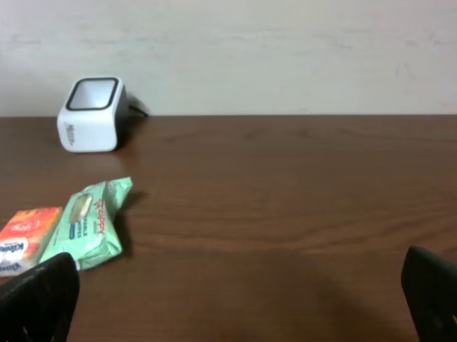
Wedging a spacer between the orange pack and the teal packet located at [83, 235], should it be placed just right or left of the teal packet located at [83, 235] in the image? Left
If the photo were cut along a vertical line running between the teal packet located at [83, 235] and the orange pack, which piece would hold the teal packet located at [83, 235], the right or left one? Right
